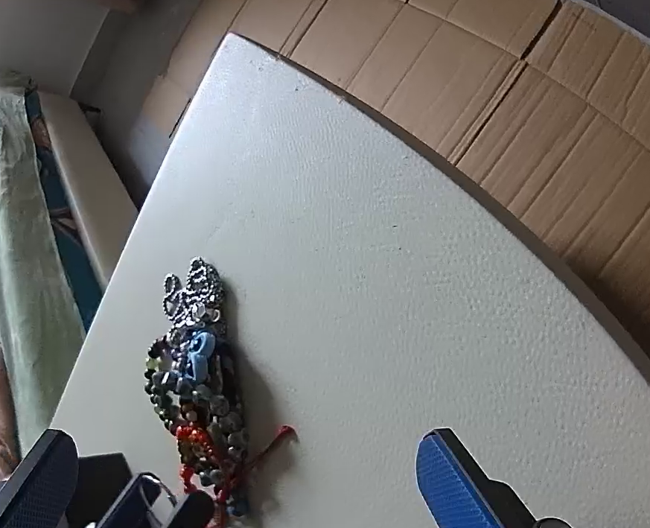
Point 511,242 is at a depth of 140 mm.
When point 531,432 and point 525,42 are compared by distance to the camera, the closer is point 531,432.
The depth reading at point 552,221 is 526 mm.
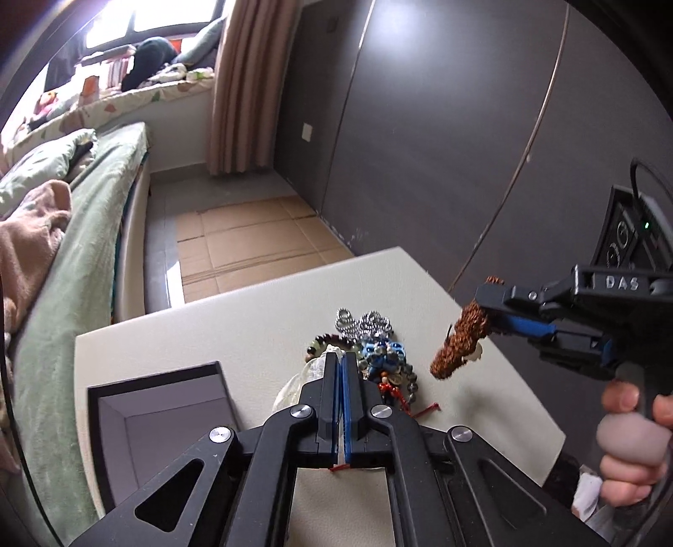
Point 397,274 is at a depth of 326 mm.
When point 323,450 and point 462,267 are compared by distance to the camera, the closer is point 323,450.
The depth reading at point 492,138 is 456 mm.
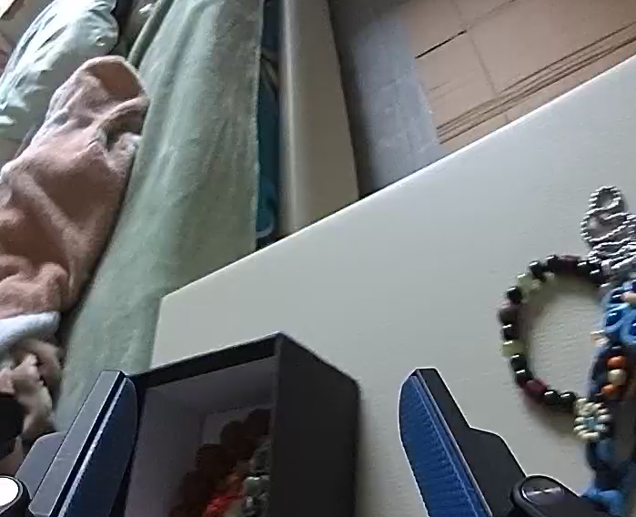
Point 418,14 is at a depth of 1174 mm.
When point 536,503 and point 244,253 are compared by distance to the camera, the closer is point 536,503.
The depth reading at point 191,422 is 288 mm.
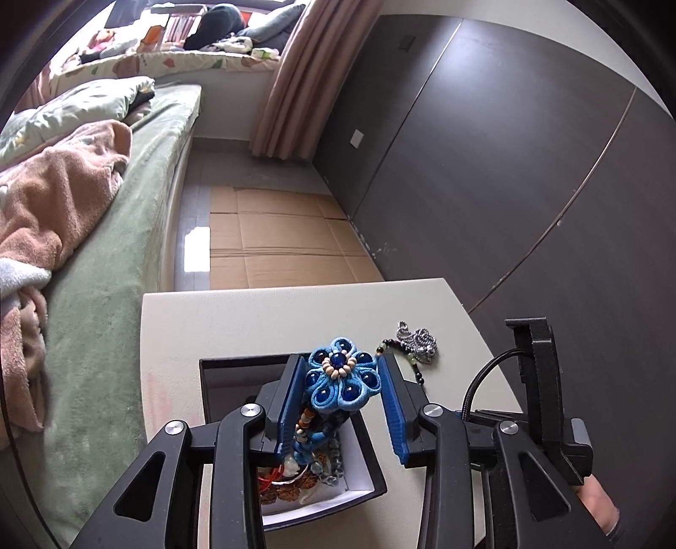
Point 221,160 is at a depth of 1253 mm.
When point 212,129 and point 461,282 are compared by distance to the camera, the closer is point 461,282.
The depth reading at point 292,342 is 247 mm.
